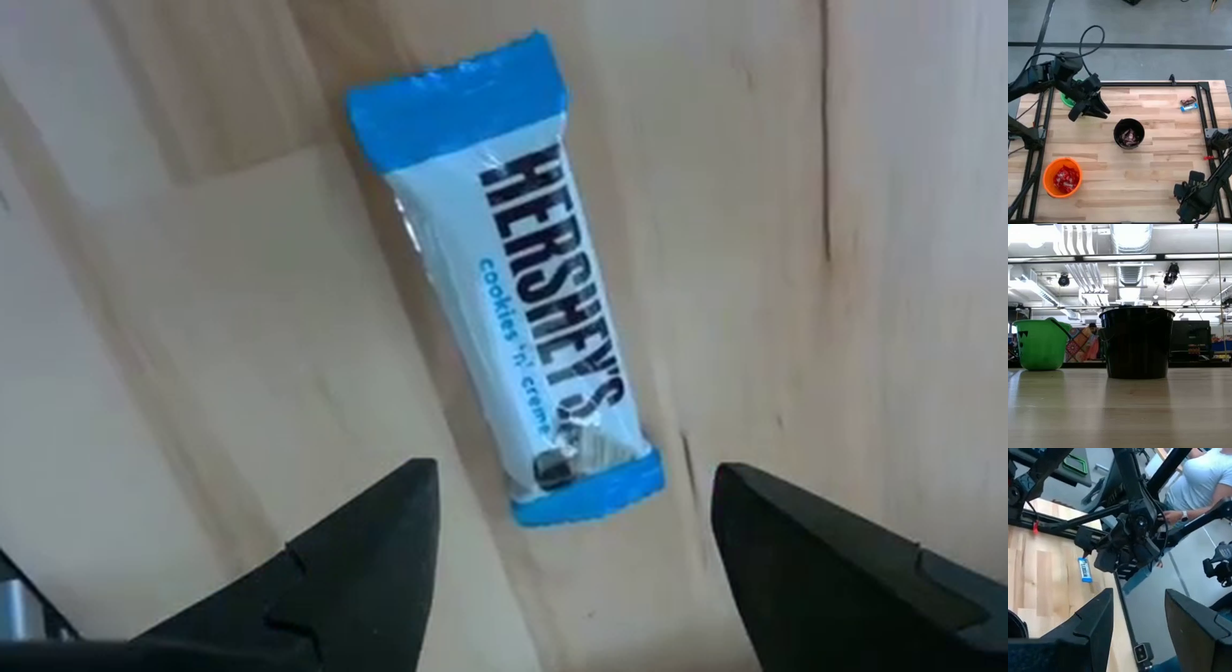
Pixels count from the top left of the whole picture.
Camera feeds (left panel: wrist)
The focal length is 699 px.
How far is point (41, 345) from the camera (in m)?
0.12
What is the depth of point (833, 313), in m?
0.14
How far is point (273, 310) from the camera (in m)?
0.13
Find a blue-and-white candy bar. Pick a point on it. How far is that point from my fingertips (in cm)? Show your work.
Where the fingertips would meet: at (599, 498), depth ~ 10.9 cm
Blue-and-white candy bar: at (517, 301), depth ~ 12.1 cm
Forward = object depth - fingertip depth = 12.1 - 10.9 = 1.2 cm
Right of the fingertips ~ -1.3 cm
Down from the fingertips ~ -3.2 cm
Total distance = sqrt(forward**2 + right**2 + down**2) = sqrt(1.2**2 + (-1.3)**2 + (-3.2)**2) = 3.7 cm
